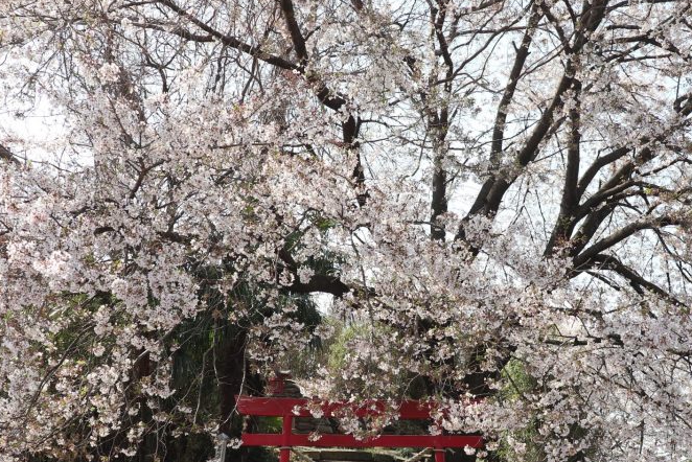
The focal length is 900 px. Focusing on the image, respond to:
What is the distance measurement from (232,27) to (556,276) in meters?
3.27

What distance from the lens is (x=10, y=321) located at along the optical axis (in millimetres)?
6519

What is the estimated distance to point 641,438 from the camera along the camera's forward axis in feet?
20.9

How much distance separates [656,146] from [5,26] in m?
5.12

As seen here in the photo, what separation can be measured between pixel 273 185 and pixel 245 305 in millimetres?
1159

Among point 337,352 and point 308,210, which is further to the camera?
point 337,352

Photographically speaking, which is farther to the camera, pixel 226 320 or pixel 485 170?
pixel 226 320

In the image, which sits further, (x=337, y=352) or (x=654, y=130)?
(x=337, y=352)

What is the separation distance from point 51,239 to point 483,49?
454 cm

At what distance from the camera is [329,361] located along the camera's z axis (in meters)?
13.3

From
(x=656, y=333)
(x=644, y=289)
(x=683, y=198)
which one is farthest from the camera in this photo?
(x=644, y=289)

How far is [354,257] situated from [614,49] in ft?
9.33

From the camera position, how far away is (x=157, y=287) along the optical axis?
6069mm

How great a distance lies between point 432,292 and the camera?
6332 millimetres

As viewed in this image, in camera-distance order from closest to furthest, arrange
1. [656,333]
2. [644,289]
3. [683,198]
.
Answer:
[656,333] < [683,198] < [644,289]

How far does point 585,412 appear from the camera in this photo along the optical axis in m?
6.52

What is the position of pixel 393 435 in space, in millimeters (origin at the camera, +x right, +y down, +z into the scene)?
(437, 1871, 8150)

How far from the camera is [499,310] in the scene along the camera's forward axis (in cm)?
629

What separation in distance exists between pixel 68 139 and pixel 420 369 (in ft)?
10.0

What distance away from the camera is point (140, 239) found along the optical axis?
601 centimetres

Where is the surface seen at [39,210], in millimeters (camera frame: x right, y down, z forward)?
(-1894, -123, 5651)

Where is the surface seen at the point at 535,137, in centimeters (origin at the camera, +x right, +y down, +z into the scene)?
(170, -83, 799)

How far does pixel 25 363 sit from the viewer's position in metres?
6.45
